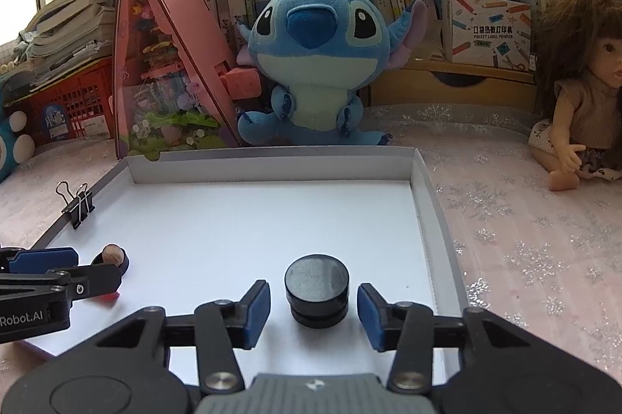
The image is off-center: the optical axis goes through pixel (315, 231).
Identify the black binder clip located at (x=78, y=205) and give its position relative to the camera as x, y, z in metres, using the axes x forward, y left, z up.
(0.236, 0.216, 0.004)

